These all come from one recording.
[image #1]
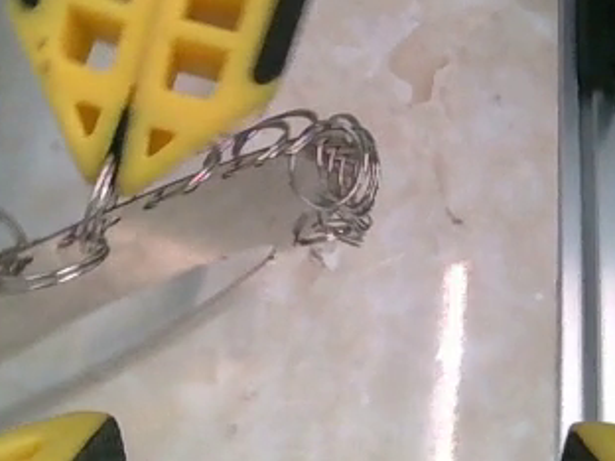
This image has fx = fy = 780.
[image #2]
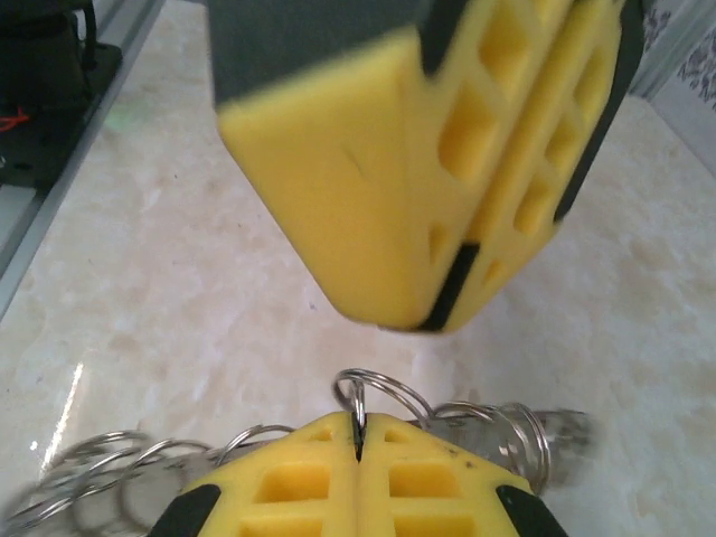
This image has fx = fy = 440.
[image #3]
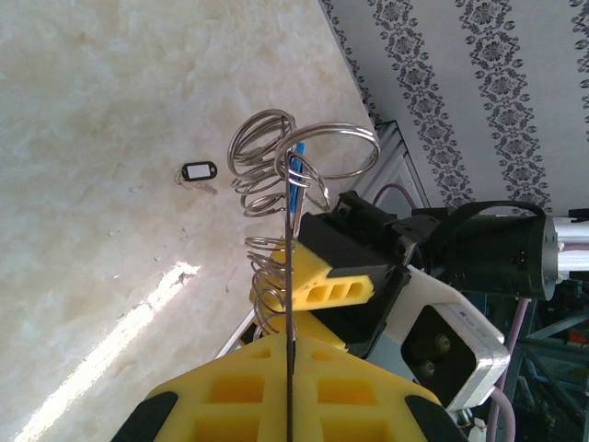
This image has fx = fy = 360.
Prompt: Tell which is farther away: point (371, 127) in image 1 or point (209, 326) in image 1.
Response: The farther one is point (371, 127) in image 1.

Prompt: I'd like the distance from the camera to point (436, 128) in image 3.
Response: Somewhere near 70.8 centimetres.

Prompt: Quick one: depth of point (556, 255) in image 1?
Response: 33.9 centimetres, roughly.

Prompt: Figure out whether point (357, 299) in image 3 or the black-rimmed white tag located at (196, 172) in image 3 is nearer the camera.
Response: Point (357, 299) in image 3, by the look of it.

